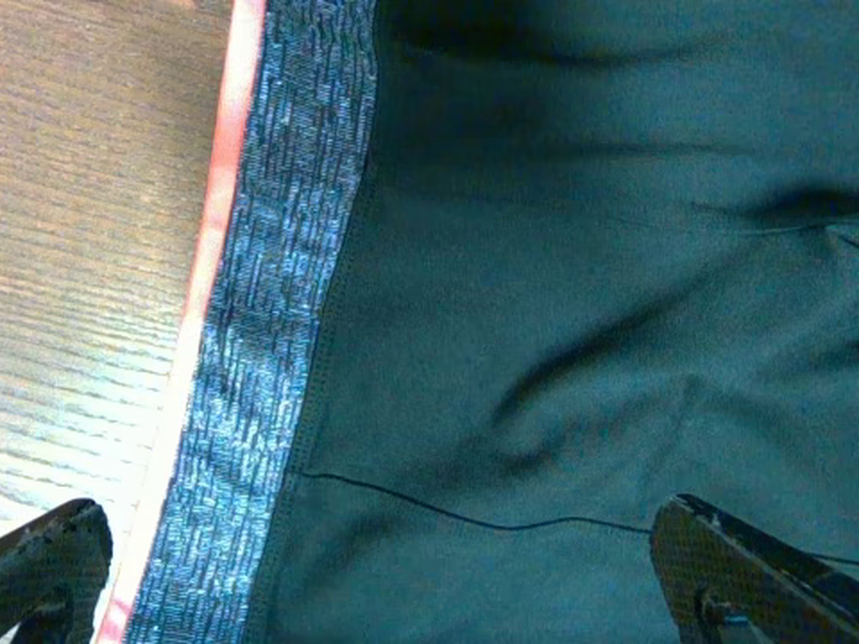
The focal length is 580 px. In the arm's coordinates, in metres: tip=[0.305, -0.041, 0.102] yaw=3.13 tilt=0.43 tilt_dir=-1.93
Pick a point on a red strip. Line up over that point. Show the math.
Red strip: pixel (246, 29)
Going straight down, the gripper lands at: (332, 400)
Gap right in the image ≈ -0.029 m
Gap up in the image ≈ 0.123 m
Image right, in the arm's axes = (cos(yaw), sin(yaw)) = (cos(3.13), sin(3.13)) = (-1.000, 0.012)
Image up, in the arm's axes = (-sin(yaw), cos(yaw)) = (-0.012, -1.000)
Move = gap right * image right + gap up * image up = -0.029 * (-1.000, 0.012) + 0.123 * (-0.012, -1.000) = (0.028, -0.123) m
Target = tip + move = (0.305, -0.041) + (0.028, -0.123) = (0.333, -0.164) m
Length of the move = sqrt(0.028^2 + (-0.123)^2) = 0.126 m
Lined up to begin with (within 0.02 m)? 0.126 >= 0.02, so no
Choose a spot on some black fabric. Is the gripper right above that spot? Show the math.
Black fabric: pixel (636, 321)
Going straight down, the gripper lands at: (332, 400)
Gap right in the image ≈ 0.116 m
Gap up in the image ≈ 0.028 m
Image right, in the arm's axes = (cos(yaw), sin(yaw)) = (cos(3.13), sin(3.13)) = (-1.000, 0.012)
Image up, in the arm's axes = (-sin(yaw), cos(yaw)) = (-0.012, -1.000)
Move = gap right * image right + gap up * image up = 0.116 * (-1.000, 0.012) + 0.028 * (-0.012, -1.000) = (-0.116, -0.027) m
Target = tip + move = (0.305, -0.041) + (-0.116, -0.027) = (0.189, -0.068) m
Length of the move = sqrt((-0.116)^2 + (-0.027)^2) = 0.119 m
Lined up (within 0.02 m)? 0.119 >= 0.02, so no
